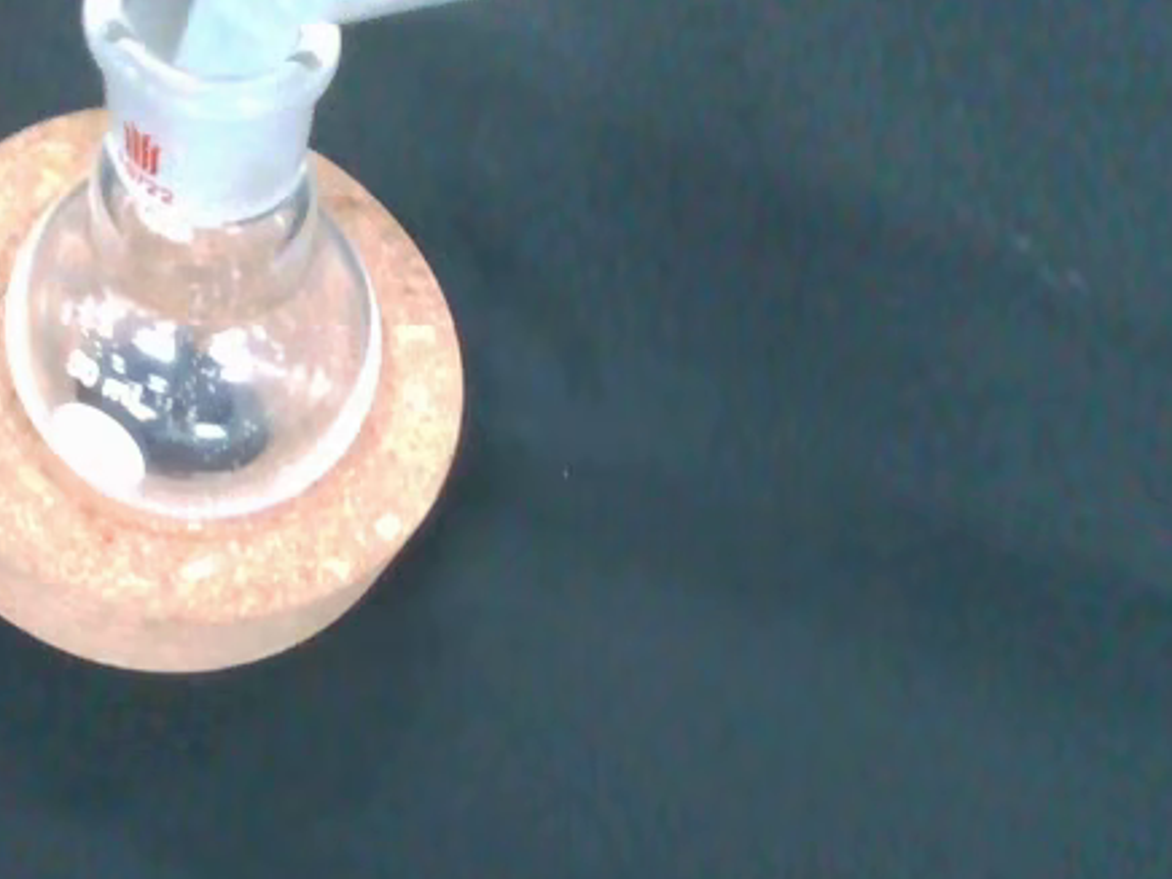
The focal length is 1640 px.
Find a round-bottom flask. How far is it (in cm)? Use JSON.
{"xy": [194, 345], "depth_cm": 20.9}
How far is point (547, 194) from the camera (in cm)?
29.1
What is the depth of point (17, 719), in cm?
23.5
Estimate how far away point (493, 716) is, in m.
0.259
